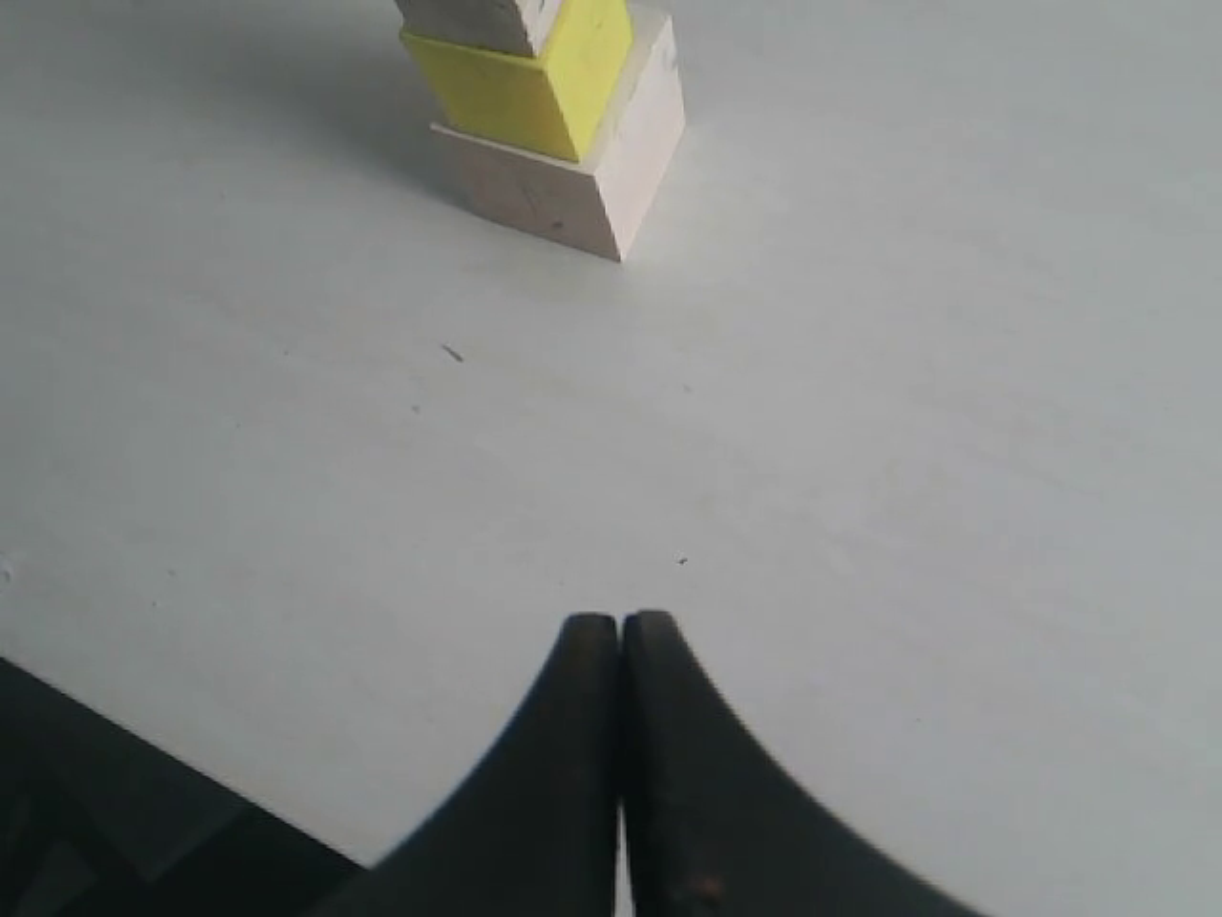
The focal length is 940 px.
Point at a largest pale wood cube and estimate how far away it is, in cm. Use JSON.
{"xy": [587, 205], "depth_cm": 40.7}
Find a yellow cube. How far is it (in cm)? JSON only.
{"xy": [541, 104], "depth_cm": 35.0}
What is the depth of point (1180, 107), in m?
0.42
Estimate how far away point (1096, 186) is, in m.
0.42
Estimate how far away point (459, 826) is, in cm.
7.2
